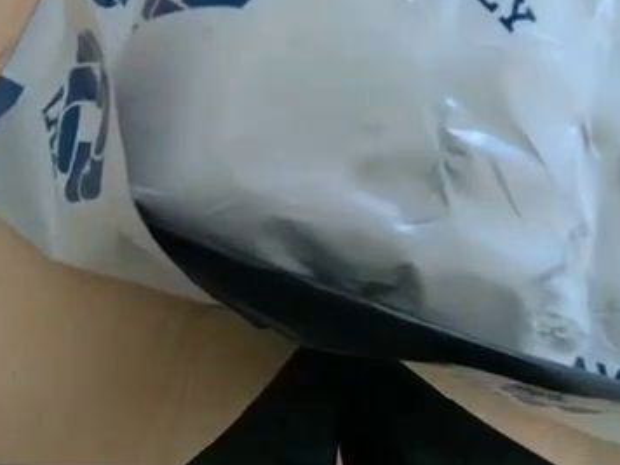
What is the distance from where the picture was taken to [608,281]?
0.281 ft

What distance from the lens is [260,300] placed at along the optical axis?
8.0cm

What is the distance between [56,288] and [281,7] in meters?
0.053

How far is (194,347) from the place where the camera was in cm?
9.3

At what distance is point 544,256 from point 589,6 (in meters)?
0.038

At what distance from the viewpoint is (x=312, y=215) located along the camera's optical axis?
74 mm

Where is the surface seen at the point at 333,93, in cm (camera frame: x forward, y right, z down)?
(7.5, 0.3, -1.8)

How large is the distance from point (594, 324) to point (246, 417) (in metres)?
0.052

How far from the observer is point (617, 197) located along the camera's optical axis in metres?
0.087

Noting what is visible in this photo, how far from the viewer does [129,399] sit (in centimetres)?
8.8

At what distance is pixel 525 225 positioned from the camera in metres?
0.080

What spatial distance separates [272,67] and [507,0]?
0.114 ft

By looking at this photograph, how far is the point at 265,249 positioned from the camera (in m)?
0.077

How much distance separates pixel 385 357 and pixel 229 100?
0.043m

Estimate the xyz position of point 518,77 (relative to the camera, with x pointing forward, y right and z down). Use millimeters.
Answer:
(81, 28, -21)

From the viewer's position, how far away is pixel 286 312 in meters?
0.081

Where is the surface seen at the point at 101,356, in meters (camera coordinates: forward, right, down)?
(0.087, -0.033, 0.020)
